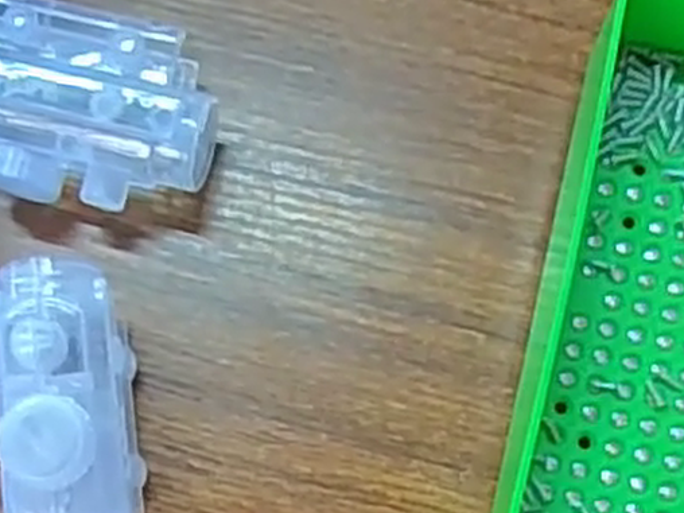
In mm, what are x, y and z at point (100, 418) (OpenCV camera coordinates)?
(-54, 36, 225)

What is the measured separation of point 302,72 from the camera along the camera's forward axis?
28.4 cm

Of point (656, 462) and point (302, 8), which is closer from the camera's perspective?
point (656, 462)

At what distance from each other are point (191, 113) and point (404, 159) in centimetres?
5.9

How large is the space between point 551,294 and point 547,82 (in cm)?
6.6

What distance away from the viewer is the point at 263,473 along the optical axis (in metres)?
0.255

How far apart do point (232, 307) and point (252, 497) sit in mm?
49

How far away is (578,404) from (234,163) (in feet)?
0.353

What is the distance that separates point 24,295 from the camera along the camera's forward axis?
0.229m

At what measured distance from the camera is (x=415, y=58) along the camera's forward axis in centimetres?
28.6

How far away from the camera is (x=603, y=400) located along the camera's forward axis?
0.251 m

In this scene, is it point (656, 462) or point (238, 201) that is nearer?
point (656, 462)

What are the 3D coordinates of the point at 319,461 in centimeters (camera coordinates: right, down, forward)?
(-0.6, 5.1, 25.6)

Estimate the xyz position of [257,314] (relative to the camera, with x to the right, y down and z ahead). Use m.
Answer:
(-0.022, 0.015, 0.266)

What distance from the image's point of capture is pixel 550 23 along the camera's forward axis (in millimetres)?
292

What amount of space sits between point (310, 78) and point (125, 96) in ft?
0.180

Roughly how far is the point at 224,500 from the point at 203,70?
114 millimetres

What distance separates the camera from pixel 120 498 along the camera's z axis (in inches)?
8.86

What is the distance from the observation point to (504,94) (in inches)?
11.24

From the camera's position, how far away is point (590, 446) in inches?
9.75
